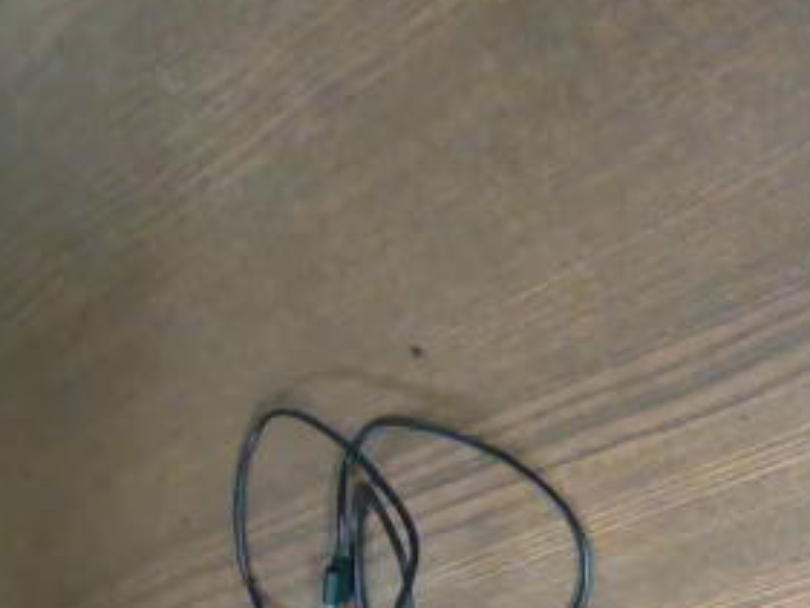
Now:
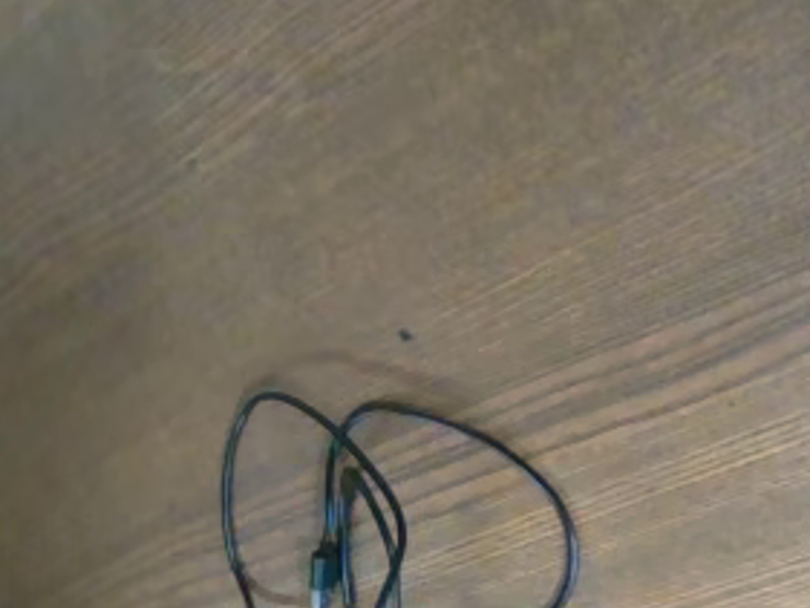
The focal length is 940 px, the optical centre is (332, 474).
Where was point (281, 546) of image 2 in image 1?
[293, 560]
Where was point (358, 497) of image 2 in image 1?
[371, 512]
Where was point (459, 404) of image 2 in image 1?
[471, 419]
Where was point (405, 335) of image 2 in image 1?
[416, 351]
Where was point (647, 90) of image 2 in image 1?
[655, 106]
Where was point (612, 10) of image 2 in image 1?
[620, 27]
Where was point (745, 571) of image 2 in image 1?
[759, 584]
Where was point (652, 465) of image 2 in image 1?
[665, 478]
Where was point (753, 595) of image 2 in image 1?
[768, 607]
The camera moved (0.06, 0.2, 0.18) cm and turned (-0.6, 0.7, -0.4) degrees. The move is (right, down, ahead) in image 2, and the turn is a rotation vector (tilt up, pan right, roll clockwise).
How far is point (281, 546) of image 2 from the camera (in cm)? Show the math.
Match in image 1: (293, 560)
Lens distortion: small
Corrected for the turn = (293, 560) rotated by (0.6, -0.7, 0.4) degrees = (281, 550)
Disparity in y = 550 - 546 = 4 px, too small to triangulate
Depth ≈ 41.8 cm
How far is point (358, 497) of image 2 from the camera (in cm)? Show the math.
Match in image 1: (371, 512)
Lens distortion: small
Corrected for the turn = (371, 512) rotated by (0.6, -0.7, 0.4) degrees = (359, 502)
Disparity in y = 502 - 497 = 5 px, too small to triangulate
Depth ≈ 39.7 cm
